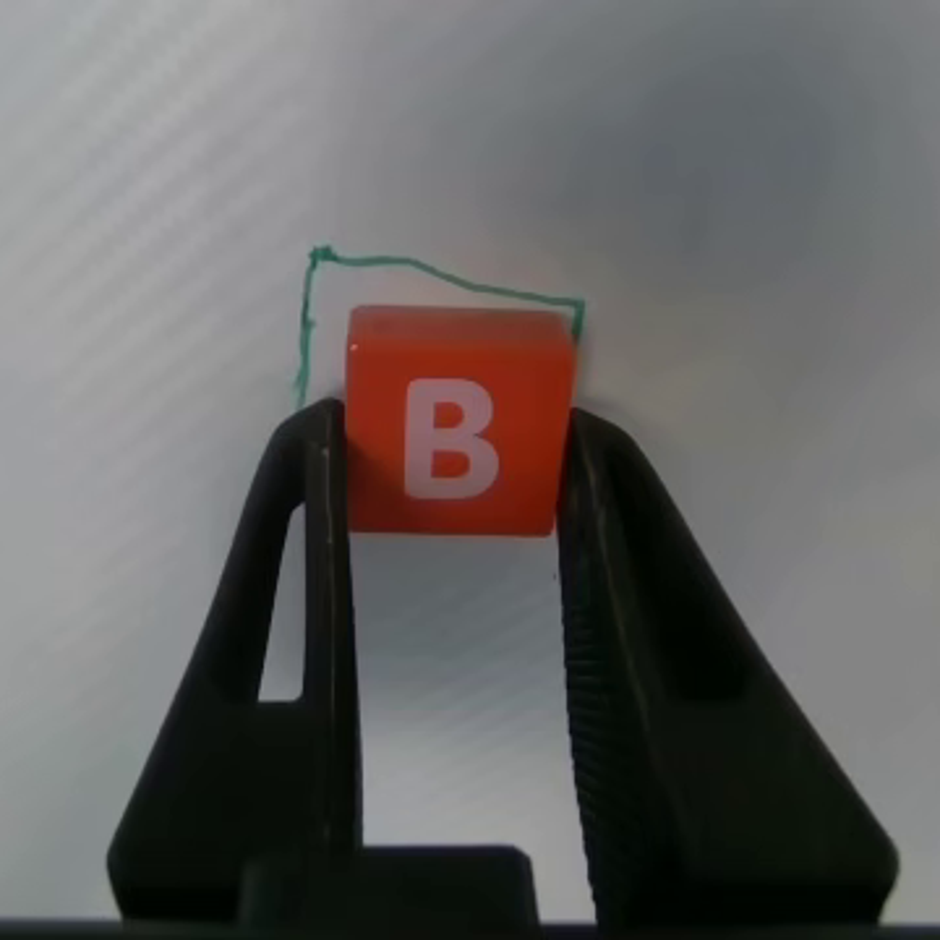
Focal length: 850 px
<question>What gripper opening do I need for the block at x=460, y=374? Give it in centimetres.</question>
<answer>Around 3.0 cm.</answer>
